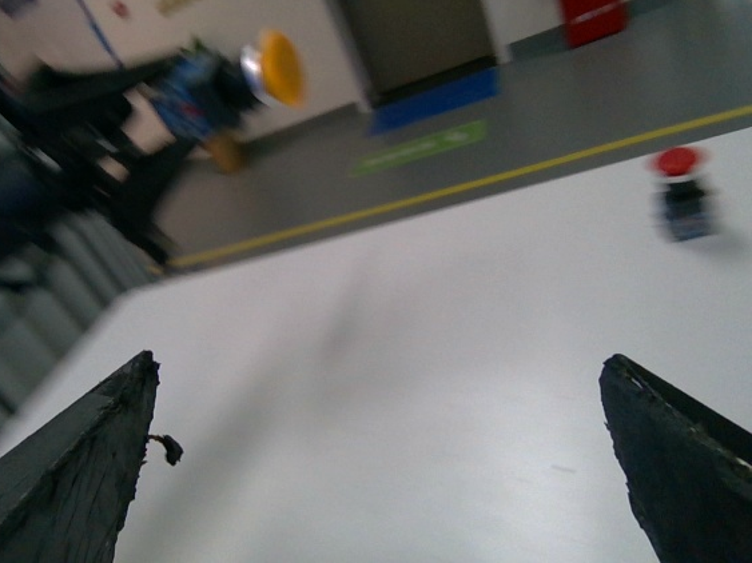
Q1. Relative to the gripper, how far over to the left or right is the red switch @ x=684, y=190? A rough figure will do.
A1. Right 11 in.

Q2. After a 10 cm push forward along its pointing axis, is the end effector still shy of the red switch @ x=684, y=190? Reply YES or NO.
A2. YES.

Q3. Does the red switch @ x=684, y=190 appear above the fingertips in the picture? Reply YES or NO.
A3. YES.

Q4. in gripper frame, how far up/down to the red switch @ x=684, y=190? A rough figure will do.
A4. Down 4 in.

